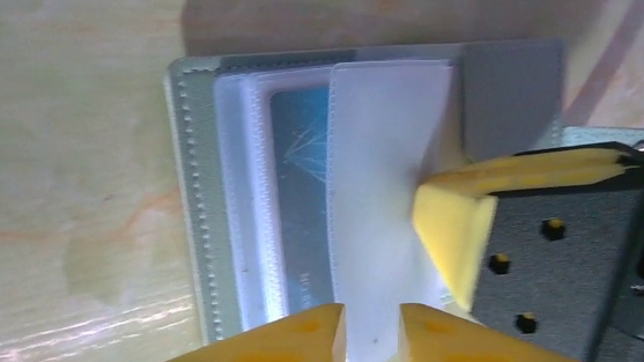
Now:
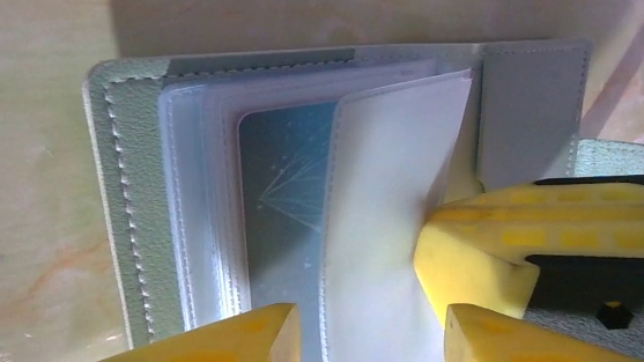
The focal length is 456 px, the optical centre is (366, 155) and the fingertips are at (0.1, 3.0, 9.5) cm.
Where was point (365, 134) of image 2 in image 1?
[358, 102]
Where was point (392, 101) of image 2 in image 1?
[378, 75]
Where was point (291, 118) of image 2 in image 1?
[307, 97]
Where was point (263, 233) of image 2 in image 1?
[287, 182]
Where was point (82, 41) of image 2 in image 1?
[164, 46]
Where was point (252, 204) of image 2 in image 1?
[280, 160]
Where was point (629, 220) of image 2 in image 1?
[578, 167]
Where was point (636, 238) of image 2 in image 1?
[577, 175]
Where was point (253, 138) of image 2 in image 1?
[279, 110]
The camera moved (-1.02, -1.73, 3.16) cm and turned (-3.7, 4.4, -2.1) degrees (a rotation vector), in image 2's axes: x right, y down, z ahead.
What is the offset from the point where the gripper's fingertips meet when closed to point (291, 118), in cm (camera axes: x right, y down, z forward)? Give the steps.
Match in image 1: (307, 97)
Lens distortion: small
Without the rotation = (307, 97) rotated by (3.7, -4.4, 2.1) degrees = (273, 63)
Disparity in y = 63 − 118 = -55 px
Pixels from centre = 63 − 155 = -92 px
Depth = (focal length × move down − pixels from centre × move ahead) / disparity = (456 × (-1.73) − (-92) × 3.16) / (-55) = (-788.88 − (-290.72)) / (-55) = -498.16 / (-55) = 9.1 cm
Right of the camera = (x − centre x) × depth / focal length = (291 − 366) × 9.1 / 456 = -1.5 cm
Down from the camera = (y − centre y) × depth / focal length = (118 − 155) × 9.1 / 456 = -0.7 cm
From the fingertips = (right, down, depth) − fingertips = (-1.5, -0.7, 9.1) − (0.1, 3.0, 9.5) = (-1.6, -3.7, -0.4) cm
Is that point where the fingertips would close? no
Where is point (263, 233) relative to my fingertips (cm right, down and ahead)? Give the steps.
Match in image 1: (287, 182)
Lens distortion: small
Without the rotation = (287, 182) rotated by (3.7, -4.4, 2.1) degrees = (250, 149)
Disparity in y = 149 − 233 = -84 px
Pixels from centre = 149 − 155 = -6 px
Depth = (focal length × move down − pixels from centre × move ahead) / disparity = (456 × (-1.73) − (-6) × 3.16) / (-84) = (-788.88 − (-18.96)) / (-84) = -769.92 / (-84) = 9.2 cm
Right of the camera = (x − centre x) × depth / focal length = (263 − 366) × 9.2 / 456 = -2.1 cm
Down from the camera = (y − centre y) × depth / focal length = (233 − 155) × 9.2 / 456 = 1.6 cm
From the fingertips = (right, down, depth) − fingertips = (-2.1, 1.6, 9.2) − (0.1, 3.0, 9.5) = (-2.2, -1.4, -0.3) cm
Is that point where the fingertips would close? maybe
